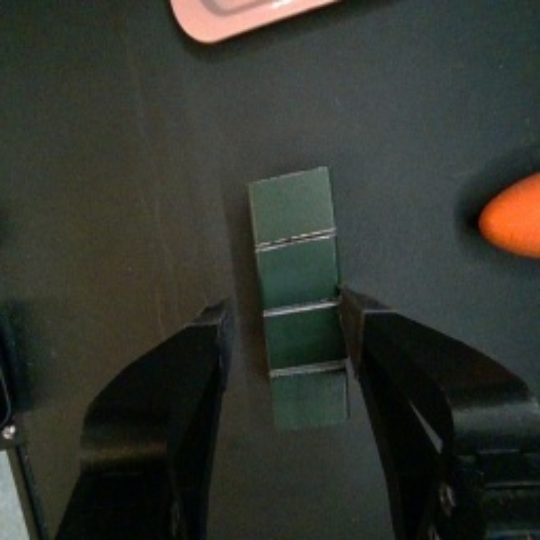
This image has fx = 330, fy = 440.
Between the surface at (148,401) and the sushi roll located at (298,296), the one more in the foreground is the surface at (148,401).
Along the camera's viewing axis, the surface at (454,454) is 7.2 centimetres out.
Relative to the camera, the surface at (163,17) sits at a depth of 18.4 centimetres.
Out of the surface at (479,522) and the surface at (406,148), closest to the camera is the surface at (479,522).
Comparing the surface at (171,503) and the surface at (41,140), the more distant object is the surface at (41,140).
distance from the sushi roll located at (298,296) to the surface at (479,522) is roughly 9.9 centimetres
